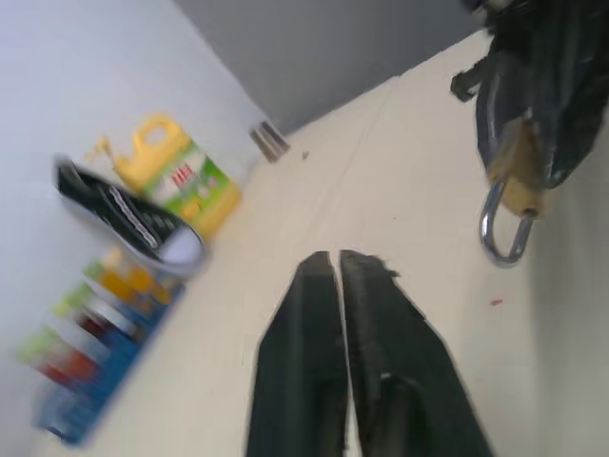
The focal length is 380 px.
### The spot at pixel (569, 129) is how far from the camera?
about 10.1 centimetres

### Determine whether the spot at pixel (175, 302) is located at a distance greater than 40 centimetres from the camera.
yes

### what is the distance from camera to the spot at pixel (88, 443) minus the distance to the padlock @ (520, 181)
about 30.0 centimetres

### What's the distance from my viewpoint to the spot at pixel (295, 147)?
about 70.2 centimetres

